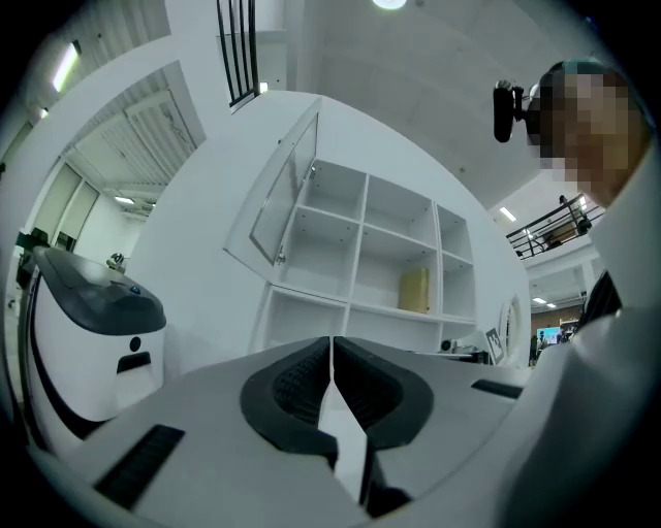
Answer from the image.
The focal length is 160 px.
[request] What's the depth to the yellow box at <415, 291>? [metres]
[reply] About 0.694 metres from the camera.
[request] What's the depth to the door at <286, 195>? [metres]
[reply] About 0.437 metres from the camera.
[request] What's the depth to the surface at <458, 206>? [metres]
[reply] About 1.182 metres from the camera.
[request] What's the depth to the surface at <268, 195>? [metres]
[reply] About 0.312 metres from the camera.
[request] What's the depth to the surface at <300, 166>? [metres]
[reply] About 0.482 metres from the camera.
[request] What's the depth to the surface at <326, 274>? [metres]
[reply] About 0.790 metres from the camera.
